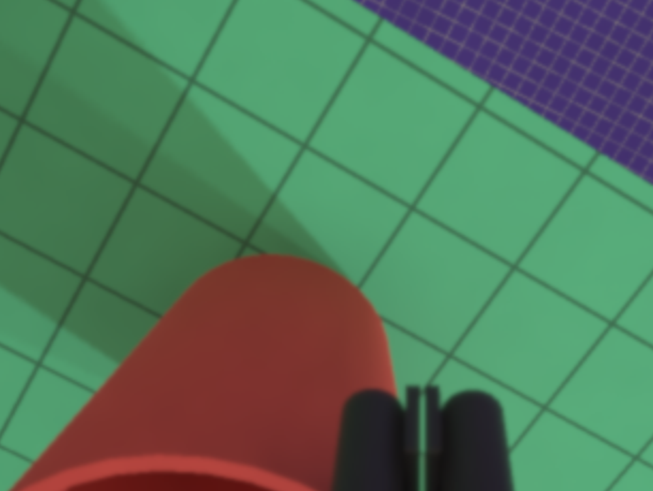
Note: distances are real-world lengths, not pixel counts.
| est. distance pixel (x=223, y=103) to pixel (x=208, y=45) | 1.5 cm. |
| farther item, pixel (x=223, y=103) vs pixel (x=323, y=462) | Pixel (x=223, y=103). |
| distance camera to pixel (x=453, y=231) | 25.0 cm. |
